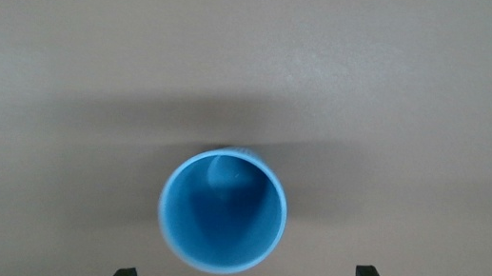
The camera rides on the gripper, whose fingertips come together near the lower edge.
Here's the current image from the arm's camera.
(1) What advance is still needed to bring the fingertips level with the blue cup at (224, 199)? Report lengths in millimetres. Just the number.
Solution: 169
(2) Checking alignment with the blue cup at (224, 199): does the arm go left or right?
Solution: left
